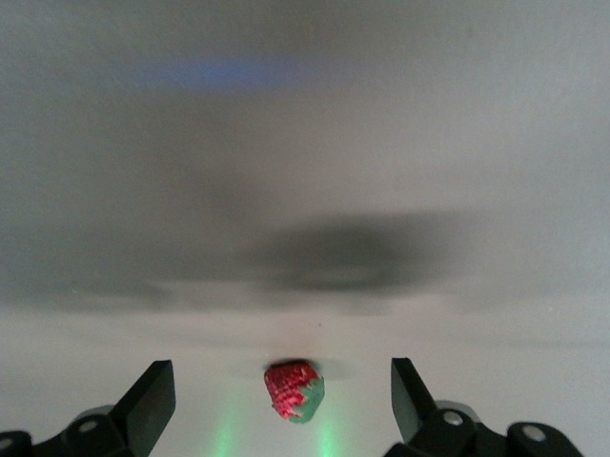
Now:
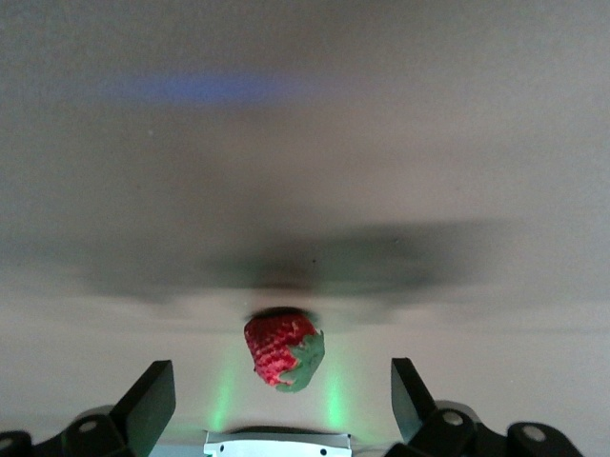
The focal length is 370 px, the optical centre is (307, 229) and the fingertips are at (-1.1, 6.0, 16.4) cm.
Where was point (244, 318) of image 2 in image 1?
[263, 367]
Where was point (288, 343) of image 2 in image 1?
[299, 384]
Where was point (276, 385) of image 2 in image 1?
[289, 417]
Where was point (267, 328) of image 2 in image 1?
[282, 374]
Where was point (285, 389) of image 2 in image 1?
[295, 421]
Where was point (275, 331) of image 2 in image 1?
[289, 376]
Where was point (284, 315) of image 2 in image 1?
[295, 363]
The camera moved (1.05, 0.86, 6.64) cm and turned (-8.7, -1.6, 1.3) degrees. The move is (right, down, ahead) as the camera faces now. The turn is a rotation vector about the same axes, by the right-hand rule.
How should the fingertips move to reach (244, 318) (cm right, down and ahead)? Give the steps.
Match in image 1: (263, 367)
Lens distortion: small
Corrected for the turn = (263, 367) rotated by (8.7, 1.6, -1.3) degrees = (278, 306)
Parallax in x = 278 - 244 = 34 px
Pixels from centre = 278 - 307 = -29 px
Depth = (focal length · move right - pixels from centre · move ahead) / parallax = (370 · 1.05 - (-29) · 6.64) / 34 = (388.5 - (-192.56)) / 34 = 581.06 / 34 = 17.1 cm
Right of the camera = (x - centre x) · depth / focal length = (244 - 307) · 17.1 / 370 = -2.9 cm
Down from the camera = (y - centre y) · depth / focal length = (318 - 229) · 17.1 / 370 = 4.1 cm
Offset = (right, down, depth) - fingertips = (-2.9, 4.1, 17.1) - (-1.1, 6.0, 16.4) = (-1.8, -1.9, 0.7) cm
Would the fingertips close on that exact spot? maybe
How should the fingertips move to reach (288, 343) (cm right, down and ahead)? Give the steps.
Match in image 1: (299, 384)
Lens distortion: small
Corrected for the turn = (299, 384) rotated by (8.7, 1.6, -1.3) degrees = (312, 321)
Parallax in x = 312 - 288 = 24 px
Pixels from centre = 312 - 307 = 5 px
Depth = (focal length · move right - pixels from centre · move ahead) / parallax = (370 · 1.05 - 5 · 6.64) / 24 = (388.5 - 33.2) / 24 = 355.3 / 24 = 14.8 cm
Right of the camera = (x - centre x) · depth / focal length = (288 - 307) · 14.8 / 370 = -0.8 cm
Down from the camera = (y - centre y) · depth / focal length = (343 - 229) · 14.8 / 370 = 4.6 cm
Offset = (right, down, depth) - fingertips = (-0.8, 4.6, 14.8) - (-1.1, 6.0, 16.4) = (0.3, -1.4, -1.6) cm
Would the fingertips close on that exact spot? maybe
